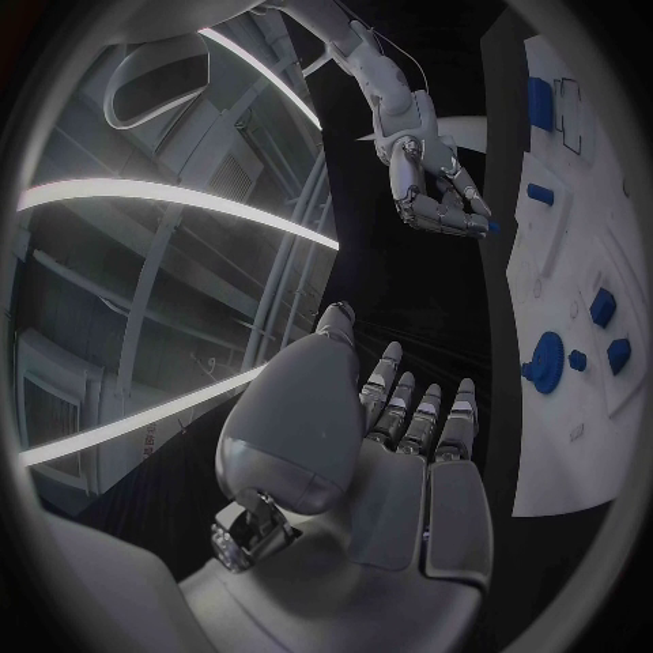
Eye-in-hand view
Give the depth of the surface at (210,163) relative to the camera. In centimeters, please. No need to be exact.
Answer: 175 centimeters
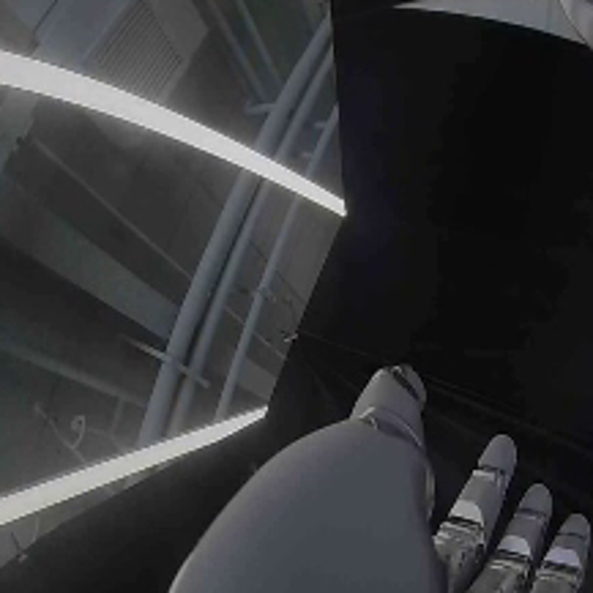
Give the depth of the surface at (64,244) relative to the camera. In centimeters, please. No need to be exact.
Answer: 210 centimeters
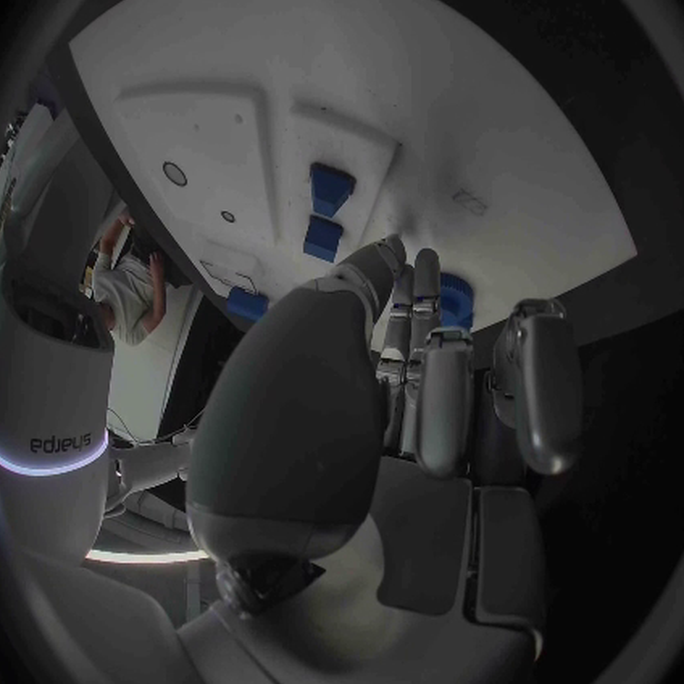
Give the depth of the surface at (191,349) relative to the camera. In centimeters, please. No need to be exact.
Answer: 174 centimeters
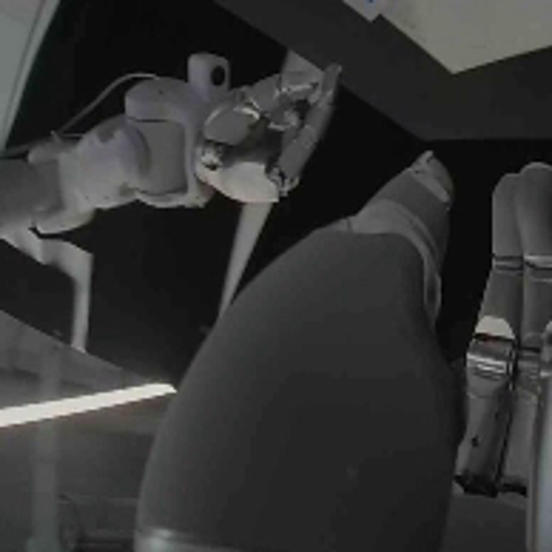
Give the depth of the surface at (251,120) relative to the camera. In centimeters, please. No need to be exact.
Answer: 34 centimeters
